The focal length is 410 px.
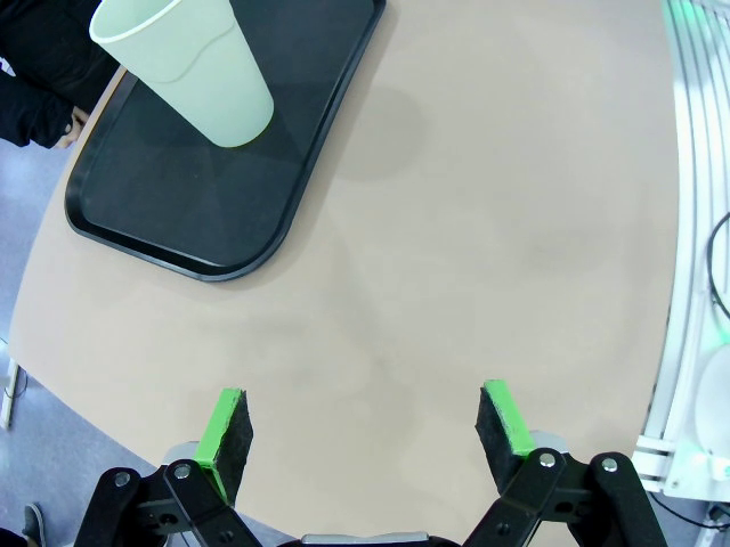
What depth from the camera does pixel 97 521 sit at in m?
0.069

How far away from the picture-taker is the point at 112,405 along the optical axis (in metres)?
0.303

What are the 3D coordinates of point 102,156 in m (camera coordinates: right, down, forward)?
(-0.273, -0.129, 0.356)

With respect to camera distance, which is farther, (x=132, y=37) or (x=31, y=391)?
(x=31, y=391)

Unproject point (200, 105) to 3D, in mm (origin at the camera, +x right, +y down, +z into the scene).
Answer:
(-117, -125, 261)

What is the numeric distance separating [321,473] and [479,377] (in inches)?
5.07

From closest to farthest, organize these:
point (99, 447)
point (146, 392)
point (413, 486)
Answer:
point (413, 486), point (146, 392), point (99, 447)

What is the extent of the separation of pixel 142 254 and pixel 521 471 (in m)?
0.326

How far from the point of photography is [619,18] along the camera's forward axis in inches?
12.16

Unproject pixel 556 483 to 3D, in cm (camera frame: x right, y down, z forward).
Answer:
(4.4, 4.7, 8.1)

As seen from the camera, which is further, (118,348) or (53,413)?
(53,413)

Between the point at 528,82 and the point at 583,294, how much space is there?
0.184 metres

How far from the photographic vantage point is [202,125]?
293 mm

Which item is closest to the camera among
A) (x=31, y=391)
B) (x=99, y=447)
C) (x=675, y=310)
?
(x=675, y=310)

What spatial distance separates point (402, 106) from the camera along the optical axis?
0.316 m

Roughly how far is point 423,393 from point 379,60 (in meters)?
0.278

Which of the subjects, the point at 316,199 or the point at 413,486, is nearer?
the point at 413,486

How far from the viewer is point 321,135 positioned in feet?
1.019

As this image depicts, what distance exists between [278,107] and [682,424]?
528 mm

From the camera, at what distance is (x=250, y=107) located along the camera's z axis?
29.4 cm

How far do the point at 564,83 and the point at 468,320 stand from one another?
22.5cm

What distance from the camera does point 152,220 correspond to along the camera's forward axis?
32.7 centimetres

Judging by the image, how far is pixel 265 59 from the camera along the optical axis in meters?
0.346
